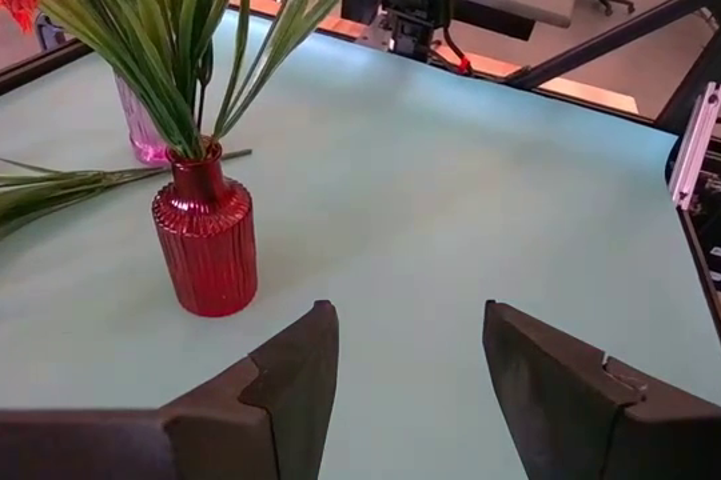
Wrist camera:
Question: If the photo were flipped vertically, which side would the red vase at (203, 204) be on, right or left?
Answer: left

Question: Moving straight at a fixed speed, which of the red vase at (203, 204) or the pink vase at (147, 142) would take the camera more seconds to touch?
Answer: the pink vase

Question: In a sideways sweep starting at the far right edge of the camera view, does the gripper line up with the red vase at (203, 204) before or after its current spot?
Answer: after

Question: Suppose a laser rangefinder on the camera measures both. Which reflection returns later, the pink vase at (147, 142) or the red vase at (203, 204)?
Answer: the pink vase

